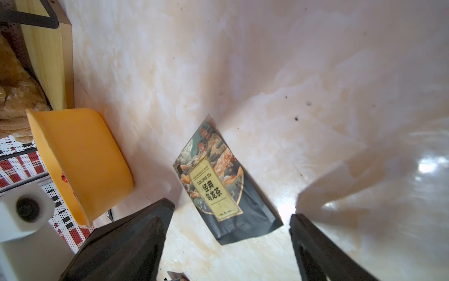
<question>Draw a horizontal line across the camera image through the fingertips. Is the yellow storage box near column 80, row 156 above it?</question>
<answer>Yes.</answer>
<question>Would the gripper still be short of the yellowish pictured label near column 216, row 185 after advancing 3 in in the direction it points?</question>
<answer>no</answer>
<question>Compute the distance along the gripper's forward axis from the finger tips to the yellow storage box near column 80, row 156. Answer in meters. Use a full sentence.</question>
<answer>The along-axis distance from the fingertips to the yellow storage box near column 80, row 156 works out to 0.094 m.</answer>
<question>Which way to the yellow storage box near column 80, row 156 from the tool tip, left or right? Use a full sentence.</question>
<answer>The lateral correction needed for the yellow storage box near column 80, row 156 is to the left.</answer>
